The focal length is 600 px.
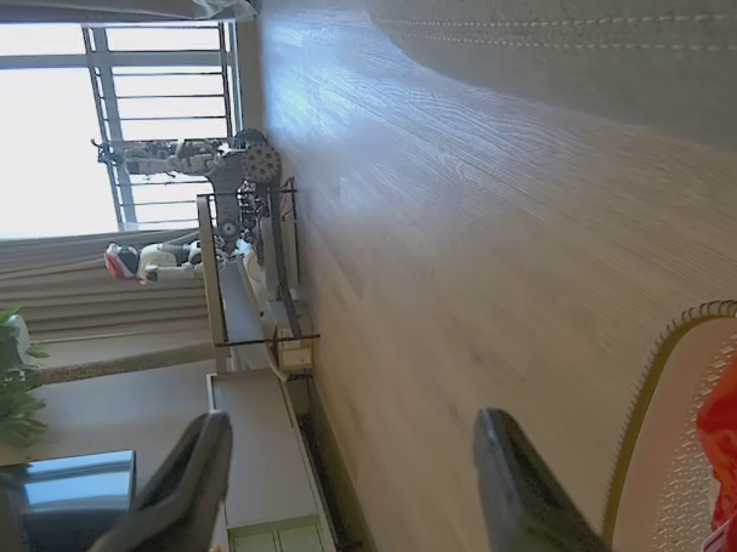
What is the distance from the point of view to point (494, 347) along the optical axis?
98.7 centimetres

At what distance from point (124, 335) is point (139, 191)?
0.893m

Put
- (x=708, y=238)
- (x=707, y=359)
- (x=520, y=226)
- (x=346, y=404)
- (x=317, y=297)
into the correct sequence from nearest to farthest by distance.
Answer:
(x=707, y=359) < (x=708, y=238) < (x=520, y=226) < (x=346, y=404) < (x=317, y=297)

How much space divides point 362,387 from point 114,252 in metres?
1.897

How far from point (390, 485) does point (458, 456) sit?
581 mm

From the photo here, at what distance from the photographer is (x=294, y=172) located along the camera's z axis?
9.332ft

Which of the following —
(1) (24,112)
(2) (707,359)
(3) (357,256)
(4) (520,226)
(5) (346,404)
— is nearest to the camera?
(2) (707,359)

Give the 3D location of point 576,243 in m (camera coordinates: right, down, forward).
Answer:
(0.250, -0.038, 0.744)

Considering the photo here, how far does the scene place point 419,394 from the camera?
1.380 m

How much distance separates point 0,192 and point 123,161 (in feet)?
3.777

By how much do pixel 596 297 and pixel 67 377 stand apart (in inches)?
116.86

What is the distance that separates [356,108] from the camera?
1679mm

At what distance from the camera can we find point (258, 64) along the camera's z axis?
11.876ft

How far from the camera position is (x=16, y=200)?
3.716m

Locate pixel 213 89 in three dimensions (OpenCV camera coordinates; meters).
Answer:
(-0.968, -1.153, 3.807)

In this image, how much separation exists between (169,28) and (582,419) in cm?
351.5

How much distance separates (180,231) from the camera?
3538 millimetres

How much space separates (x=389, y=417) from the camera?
1654mm

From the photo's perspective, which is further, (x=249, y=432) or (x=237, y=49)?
(x=237, y=49)

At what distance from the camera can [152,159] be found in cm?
314.4

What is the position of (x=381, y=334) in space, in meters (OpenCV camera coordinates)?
(0.035, 0.162, 1.651)

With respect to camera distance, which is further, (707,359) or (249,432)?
(249,432)
